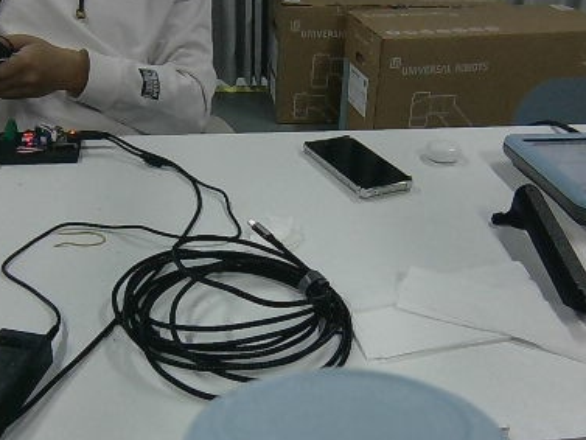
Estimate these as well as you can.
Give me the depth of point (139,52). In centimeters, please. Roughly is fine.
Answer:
About 128 cm from the camera.
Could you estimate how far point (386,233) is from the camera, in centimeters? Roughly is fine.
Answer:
I'd estimate 83 cm.
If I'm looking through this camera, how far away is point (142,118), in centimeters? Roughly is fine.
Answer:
It's 126 cm away.
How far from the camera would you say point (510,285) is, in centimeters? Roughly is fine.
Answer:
75 cm or so.
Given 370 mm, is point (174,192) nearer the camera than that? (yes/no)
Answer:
No
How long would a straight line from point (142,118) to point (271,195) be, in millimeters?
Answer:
Approximately 449 mm.
